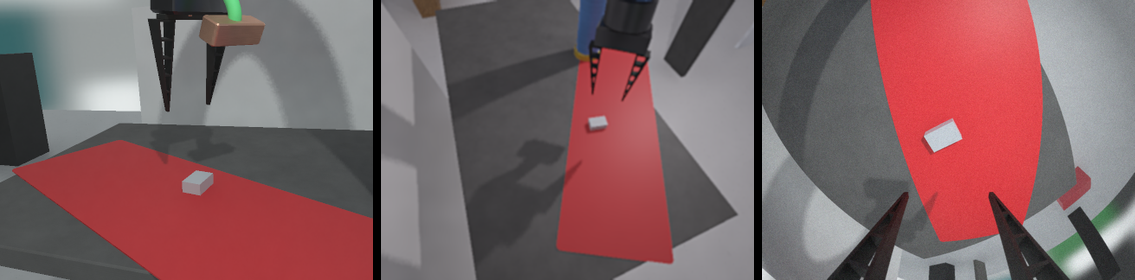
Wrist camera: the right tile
Which has the lower depth value, pixel column 964, row 72 or pixel column 805, row 169?

pixel column 964, row 72

What's the camera's distance to the block @ column 943, row 135, in m?

0.193

How far do you reckon the block @ column 943, row 135 is from pixel column 833, row 87, in m?

0.194

Give me the range from the camera to pixel column 833, row 87. Use m.

0.177

Looking at this photo, what's the depth of pixel column 1055, row 178, in m?

0.256

Estimate the camera's range to pixel column 844, row 126. Use m.

0.204

Taking 0.1 m as the threshold, is pixel column 974, row 75 beyond it from the camera?

Yes.

Report the depth value at pixel column 920, row 79. Use m.

0.178

